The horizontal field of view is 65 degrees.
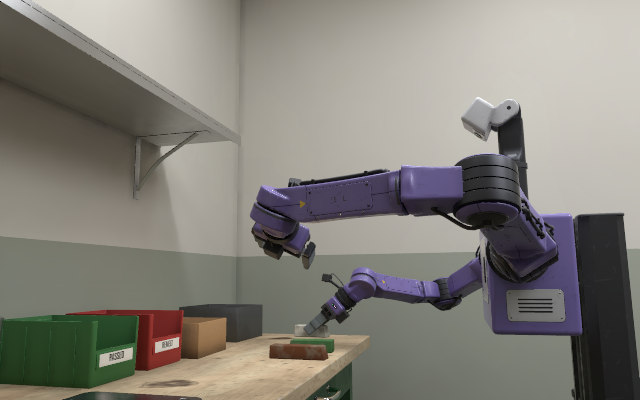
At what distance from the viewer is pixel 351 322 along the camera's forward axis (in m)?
2.11

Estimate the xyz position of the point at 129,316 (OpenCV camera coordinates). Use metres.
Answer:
(-0.421, 0.257, 1.118)

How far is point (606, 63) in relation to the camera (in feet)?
6.57

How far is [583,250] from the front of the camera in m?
1.08

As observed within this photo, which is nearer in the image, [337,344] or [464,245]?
[337,344]

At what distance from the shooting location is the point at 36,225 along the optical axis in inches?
47.14

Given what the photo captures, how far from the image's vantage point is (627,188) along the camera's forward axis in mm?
1918

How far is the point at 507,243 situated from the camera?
2.751 ft

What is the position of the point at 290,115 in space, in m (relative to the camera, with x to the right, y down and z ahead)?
(-0.135, -0.387, 2.318)

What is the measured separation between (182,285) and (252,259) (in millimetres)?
483

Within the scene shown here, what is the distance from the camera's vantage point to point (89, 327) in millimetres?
972

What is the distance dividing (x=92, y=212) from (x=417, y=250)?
1253 mm

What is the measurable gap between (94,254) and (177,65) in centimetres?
80.7

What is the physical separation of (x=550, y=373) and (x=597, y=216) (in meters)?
1.07

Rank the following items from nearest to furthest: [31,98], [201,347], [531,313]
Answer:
[531,313]
[31,98]
[201,347]

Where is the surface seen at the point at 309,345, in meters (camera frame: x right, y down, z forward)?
(-0.027, 0.370, 1.288)

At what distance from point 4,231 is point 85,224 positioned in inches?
10.01

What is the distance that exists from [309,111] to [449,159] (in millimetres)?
660

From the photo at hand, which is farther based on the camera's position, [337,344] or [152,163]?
[152,163]

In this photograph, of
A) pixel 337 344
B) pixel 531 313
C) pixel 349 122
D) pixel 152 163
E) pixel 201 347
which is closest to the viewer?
pixel 531 313

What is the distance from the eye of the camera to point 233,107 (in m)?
2.33

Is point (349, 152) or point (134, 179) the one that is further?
point (349, 152)

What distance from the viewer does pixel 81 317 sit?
1149mm
